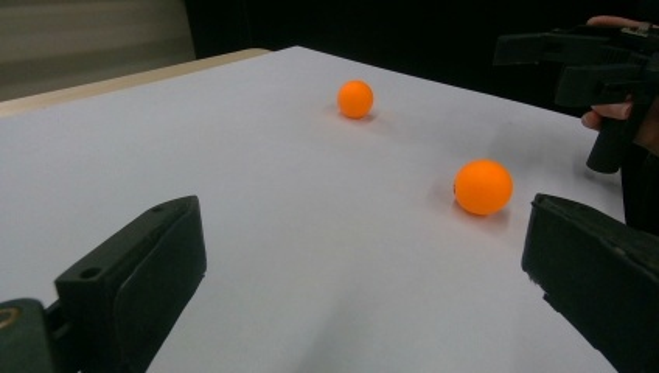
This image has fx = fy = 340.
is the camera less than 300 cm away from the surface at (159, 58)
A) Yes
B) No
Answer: A) Yes
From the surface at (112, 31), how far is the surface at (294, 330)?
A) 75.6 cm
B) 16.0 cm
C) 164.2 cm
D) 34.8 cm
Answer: C) 164.2 cm
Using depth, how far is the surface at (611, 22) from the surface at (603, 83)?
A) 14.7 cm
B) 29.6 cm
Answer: A) 14.7 cm
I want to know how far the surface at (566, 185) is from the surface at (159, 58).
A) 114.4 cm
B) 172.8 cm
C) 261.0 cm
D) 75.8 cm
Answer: B) 172.8 cm
